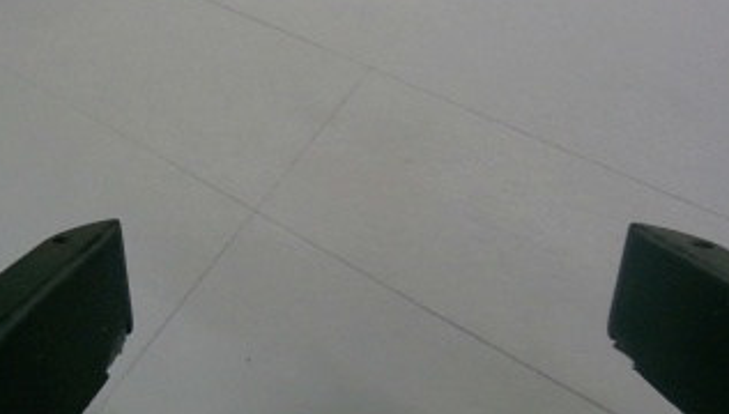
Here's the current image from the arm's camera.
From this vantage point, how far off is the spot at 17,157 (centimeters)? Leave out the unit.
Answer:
21.4
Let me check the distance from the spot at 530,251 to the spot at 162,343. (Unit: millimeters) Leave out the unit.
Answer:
143
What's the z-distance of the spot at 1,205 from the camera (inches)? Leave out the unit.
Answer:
7.9
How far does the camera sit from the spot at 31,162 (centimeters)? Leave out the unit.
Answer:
21.3
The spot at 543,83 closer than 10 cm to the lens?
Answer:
Nope.
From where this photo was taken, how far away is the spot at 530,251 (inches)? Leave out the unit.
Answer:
7.8
